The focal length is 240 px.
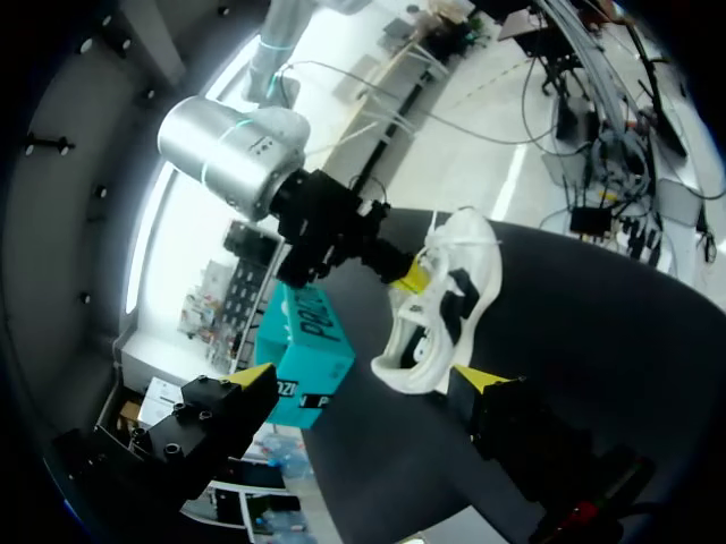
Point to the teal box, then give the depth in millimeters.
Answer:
[304,357], 471 millimeters

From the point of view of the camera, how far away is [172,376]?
2.405 meters

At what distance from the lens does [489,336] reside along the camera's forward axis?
287mm

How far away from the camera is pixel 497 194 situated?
126.6 centimetres

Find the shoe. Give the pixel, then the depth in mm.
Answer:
[437, 307], 279 mm

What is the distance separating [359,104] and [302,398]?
2.981 metres

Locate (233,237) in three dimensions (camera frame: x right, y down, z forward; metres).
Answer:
(-1.517, -0.471, 2.460)

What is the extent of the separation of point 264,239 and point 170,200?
151.6 cm

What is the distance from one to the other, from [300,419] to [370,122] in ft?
11.625

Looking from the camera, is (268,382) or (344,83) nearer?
(268,382)

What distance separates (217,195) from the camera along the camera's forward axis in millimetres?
213

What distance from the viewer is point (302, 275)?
20.7 centimetres

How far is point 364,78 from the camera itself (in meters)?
2.624

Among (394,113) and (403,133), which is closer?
(394,113)

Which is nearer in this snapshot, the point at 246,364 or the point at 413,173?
the point at 413,173

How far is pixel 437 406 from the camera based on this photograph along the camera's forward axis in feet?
1.013

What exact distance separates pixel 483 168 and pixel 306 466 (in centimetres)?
270.2

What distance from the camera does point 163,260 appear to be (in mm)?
2427

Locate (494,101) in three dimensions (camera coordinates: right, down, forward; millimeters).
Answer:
(1192, -1621, 1504)
